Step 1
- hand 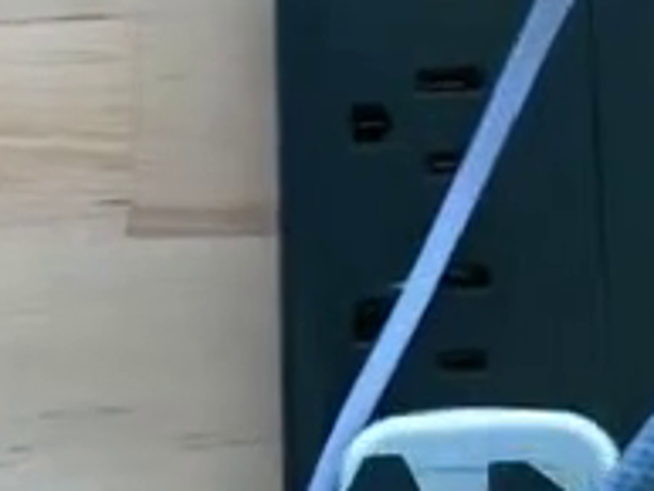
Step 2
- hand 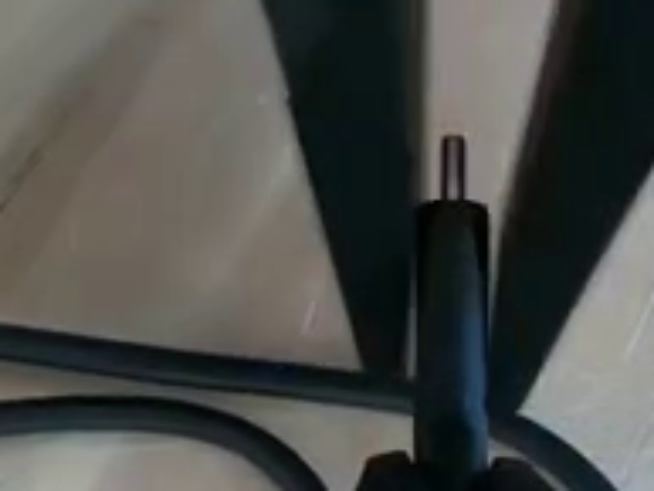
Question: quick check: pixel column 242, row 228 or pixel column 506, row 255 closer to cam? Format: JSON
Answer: {"result": "pixel column 506, row 255"}

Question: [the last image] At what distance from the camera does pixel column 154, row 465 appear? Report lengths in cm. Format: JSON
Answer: {"result_cm": 13.6}

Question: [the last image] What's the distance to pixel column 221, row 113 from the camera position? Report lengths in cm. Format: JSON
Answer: {"result_cm": 15.7}

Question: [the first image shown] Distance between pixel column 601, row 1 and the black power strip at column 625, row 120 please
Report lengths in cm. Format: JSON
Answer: {"result_cm": 1.9}

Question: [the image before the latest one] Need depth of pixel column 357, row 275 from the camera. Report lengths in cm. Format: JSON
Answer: {"result_cm": 16.6}

